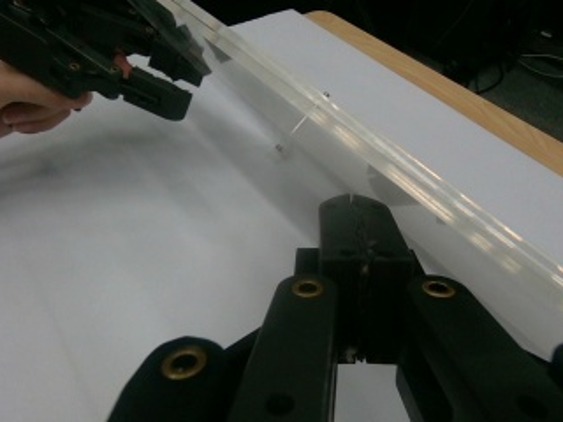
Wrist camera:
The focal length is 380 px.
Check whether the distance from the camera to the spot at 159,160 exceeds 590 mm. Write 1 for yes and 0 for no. 0
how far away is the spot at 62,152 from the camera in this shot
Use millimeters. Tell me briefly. 370 mm or so.
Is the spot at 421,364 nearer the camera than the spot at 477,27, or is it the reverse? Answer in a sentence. The spot at 421,364 sits closer.
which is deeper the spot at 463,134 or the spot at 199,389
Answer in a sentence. The spot at 463,134 is further.
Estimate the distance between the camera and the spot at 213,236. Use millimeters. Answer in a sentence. The spot at 213,236 sits about 308 mm away.
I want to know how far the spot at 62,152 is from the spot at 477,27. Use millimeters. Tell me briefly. Estimated: 1508 mm.
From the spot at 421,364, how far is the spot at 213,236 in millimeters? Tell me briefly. Roughly 252 mm in a straight line.
